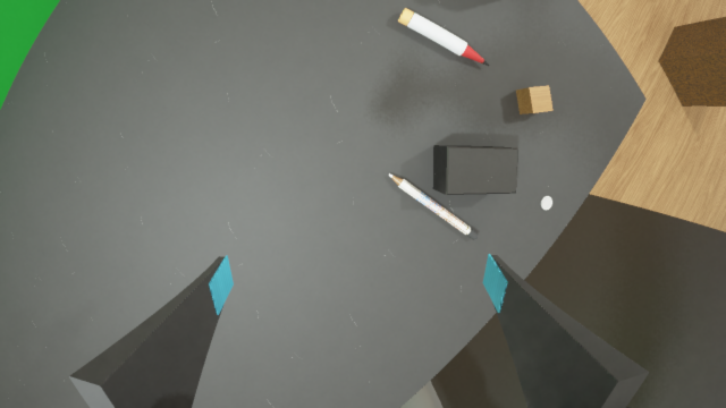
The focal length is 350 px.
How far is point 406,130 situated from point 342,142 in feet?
0.232

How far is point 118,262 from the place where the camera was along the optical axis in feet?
1.180

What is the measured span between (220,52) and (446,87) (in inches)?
9.81

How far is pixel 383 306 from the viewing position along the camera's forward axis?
1.344 ft

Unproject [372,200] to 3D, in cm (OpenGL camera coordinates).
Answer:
(1.0, 0.4, -38.4)

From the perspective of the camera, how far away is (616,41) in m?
1.066

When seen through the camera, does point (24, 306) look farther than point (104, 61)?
Yes

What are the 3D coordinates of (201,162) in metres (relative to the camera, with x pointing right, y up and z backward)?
(-0.174, 0.045, -0.354)

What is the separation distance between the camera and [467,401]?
2.497ft

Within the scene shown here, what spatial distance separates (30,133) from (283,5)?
37.1cm

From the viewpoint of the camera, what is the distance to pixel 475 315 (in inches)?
16.89

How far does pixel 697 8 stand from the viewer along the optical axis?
1.089 m

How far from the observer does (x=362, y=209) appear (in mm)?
385

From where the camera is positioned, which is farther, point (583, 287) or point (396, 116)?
point (583, 287)

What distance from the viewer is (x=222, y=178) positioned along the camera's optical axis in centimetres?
36.0

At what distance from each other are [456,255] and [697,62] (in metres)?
1.494

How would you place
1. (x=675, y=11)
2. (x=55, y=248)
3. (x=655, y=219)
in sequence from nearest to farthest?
(x=55, y=248)
(x=655, y=219)
(x=675, y=11)
